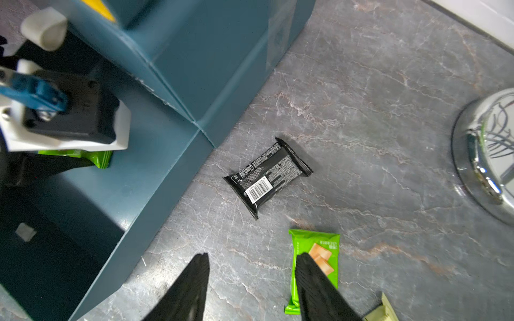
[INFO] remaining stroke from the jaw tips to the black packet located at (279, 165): 10.4 centimeters
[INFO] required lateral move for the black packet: right
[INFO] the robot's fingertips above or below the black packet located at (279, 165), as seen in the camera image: below
